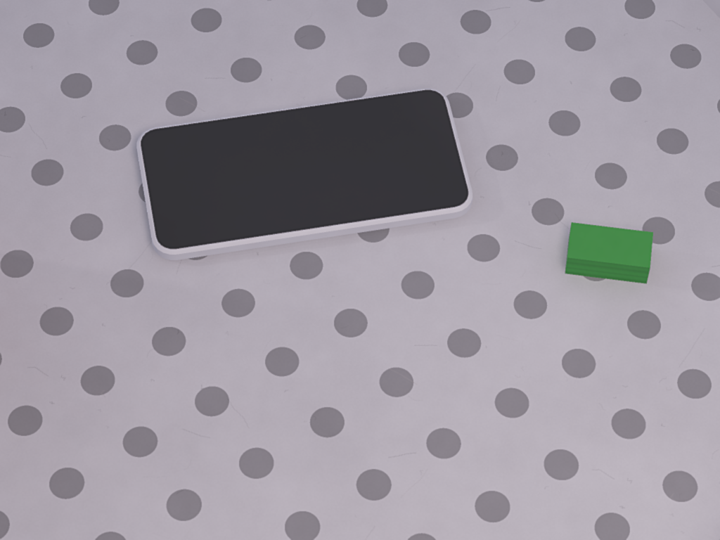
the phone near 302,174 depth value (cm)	110.9
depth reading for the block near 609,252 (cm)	107.9
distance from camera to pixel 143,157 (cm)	111.3
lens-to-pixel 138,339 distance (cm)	106.7
